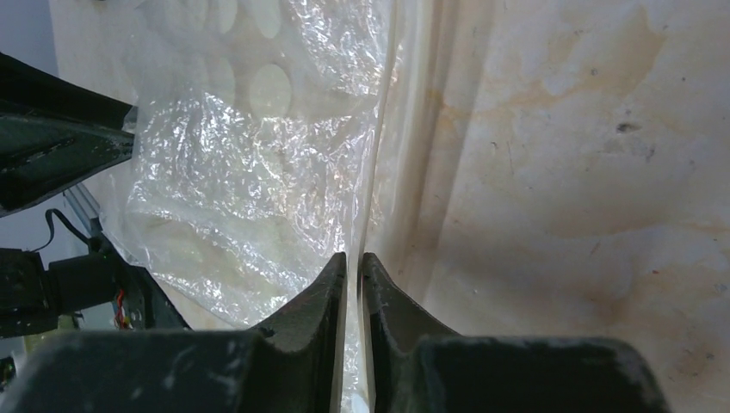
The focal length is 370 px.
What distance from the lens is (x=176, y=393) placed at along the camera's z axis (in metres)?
0.030

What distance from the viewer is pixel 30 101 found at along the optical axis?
0.223m

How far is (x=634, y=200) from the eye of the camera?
9.8cm

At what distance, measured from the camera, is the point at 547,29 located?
10.5cm

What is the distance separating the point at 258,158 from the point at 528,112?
14.6cm

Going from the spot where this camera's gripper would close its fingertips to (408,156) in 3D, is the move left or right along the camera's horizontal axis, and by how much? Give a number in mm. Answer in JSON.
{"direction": "right", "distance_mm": 21}

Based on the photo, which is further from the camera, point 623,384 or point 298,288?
point 298,288

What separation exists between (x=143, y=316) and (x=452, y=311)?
395 mm

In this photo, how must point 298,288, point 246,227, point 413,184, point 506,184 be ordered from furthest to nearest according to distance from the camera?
point 246,227 → point 298,288 → point 413,184 → point 506,184

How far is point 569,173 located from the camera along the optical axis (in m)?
0.108

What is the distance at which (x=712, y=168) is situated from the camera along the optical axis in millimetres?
87

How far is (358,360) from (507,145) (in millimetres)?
119

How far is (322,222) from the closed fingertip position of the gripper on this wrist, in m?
0.040

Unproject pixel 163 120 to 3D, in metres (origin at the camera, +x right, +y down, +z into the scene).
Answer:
(-0.154, -0.067, 0.282)

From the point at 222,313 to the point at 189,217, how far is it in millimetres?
76

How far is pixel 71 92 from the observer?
23.2cm

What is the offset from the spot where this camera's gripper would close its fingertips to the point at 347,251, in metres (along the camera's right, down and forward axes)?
(-0.004, -0.001, 0.024)

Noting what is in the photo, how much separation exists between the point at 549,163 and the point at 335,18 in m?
0.106

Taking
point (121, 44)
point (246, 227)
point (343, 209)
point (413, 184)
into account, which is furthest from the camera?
point (121, 44)

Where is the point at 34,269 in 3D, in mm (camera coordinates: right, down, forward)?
(-349, 64, 388)

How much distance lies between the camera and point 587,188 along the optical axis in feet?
0.346

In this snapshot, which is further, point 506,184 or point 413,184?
point 413,184

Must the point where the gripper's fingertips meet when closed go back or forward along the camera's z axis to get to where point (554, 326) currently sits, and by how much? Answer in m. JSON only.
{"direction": "back", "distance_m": 0.031}

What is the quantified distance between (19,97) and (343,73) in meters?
0.206

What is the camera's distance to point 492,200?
0.411ft

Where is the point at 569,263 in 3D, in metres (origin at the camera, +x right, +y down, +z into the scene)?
(0.062, 0.017, 0.112)

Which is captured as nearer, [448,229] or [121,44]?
[448,229]
